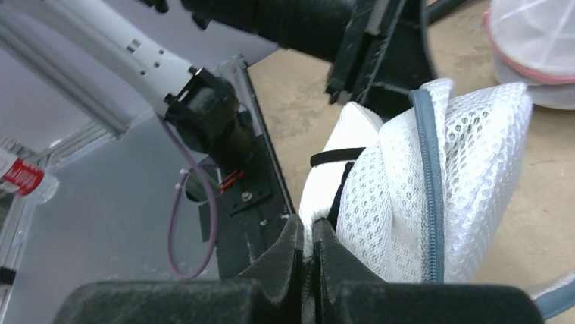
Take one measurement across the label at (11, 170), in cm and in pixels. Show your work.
Physical size ≈ 6.1 cm
Edges: (3, 187), (19, 158)
Size in pixels = √((19 − 3)² + (187 − 158)²) = 33 px
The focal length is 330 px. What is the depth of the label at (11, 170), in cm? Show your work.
Depth = focal length × physical size ÷ size in pixels = 330 × 6.1 ÷ 33 = 61.0 cm
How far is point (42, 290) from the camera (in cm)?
52.5
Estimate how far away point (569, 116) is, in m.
0.36
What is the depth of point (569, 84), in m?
0.31
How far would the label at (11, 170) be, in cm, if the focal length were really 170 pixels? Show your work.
Depth = focal length × physical size ÷ size in pixels = 170 × 6.1 ÷ 33 = 31.4 cm
